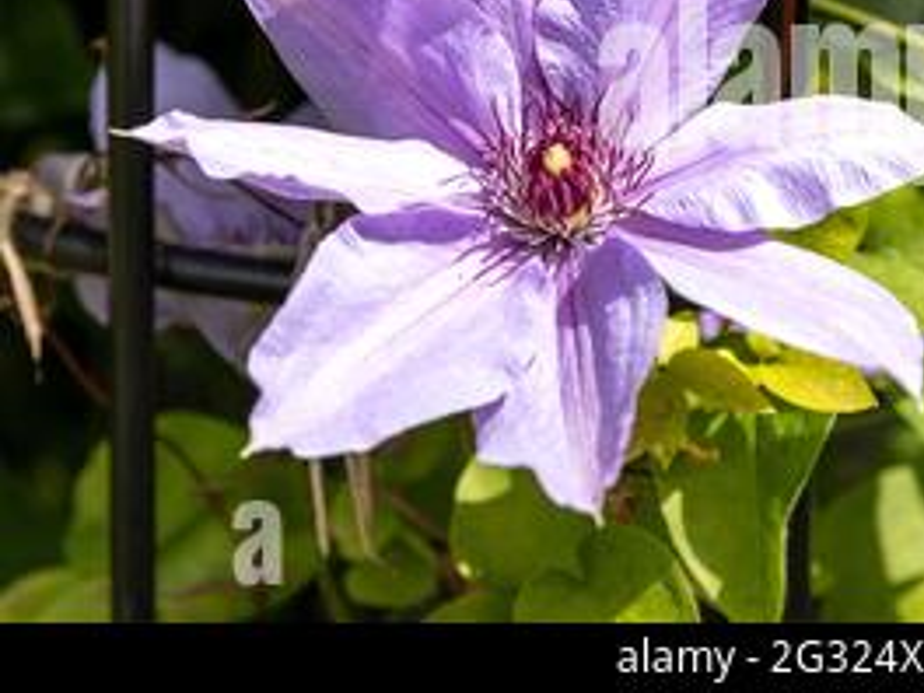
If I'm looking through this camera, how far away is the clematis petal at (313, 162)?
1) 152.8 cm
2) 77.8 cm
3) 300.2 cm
2) 77.8 cm
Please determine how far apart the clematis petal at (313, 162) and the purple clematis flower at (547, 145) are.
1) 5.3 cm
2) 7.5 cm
1) 5.3 cm
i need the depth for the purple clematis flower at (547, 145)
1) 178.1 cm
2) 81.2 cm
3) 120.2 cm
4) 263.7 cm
2) 81.2 cm
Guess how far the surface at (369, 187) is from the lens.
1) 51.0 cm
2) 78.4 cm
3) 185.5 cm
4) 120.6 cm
2) 78.4 cm
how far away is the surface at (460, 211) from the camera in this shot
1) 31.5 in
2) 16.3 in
1) 31.5 in
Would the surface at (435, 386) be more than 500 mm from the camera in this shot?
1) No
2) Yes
2) Yes
